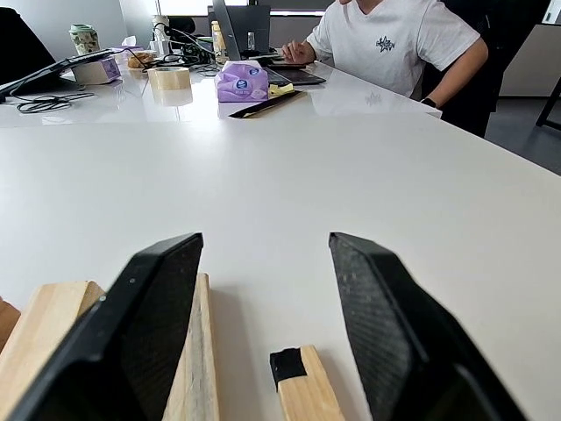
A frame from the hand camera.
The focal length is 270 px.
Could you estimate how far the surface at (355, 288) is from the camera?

7.8 cm.

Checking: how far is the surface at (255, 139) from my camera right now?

Depth: 40.5 cm.

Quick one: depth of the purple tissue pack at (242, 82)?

Close to 57.8 cm.

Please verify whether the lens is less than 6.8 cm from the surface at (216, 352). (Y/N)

N.

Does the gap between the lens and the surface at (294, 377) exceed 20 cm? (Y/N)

N.

